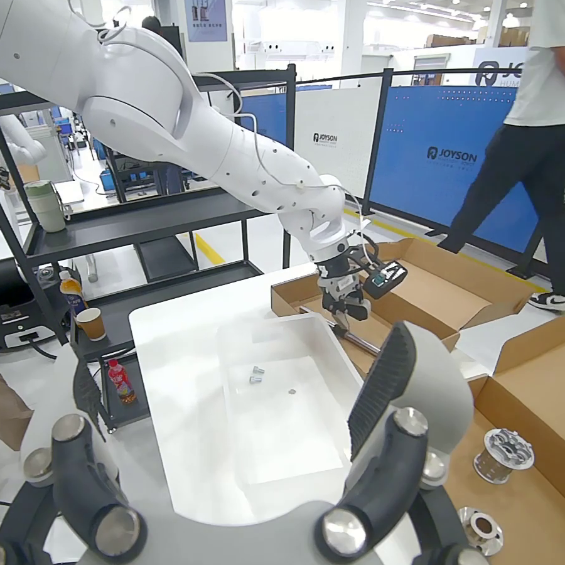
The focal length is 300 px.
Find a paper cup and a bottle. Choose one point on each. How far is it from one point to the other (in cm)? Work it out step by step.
Paper cup: at (93, 323), depth ≈ 107.8 cm
Bottle: at (122, 381), depth ≈ 118.2 cm
Offset across the image ≈ 24.0 cm
Depth offset = 118.2 - 107.8 = 10.4 cm
Straight-line distance = √(offset across the image² + depth offset²) = √(24.0² + 10.4²) = 26.2 cm
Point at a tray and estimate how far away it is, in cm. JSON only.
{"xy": [285, 420], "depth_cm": 46.6}
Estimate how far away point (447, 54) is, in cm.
278.6
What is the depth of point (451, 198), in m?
2.162
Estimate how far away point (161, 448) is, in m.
0.445
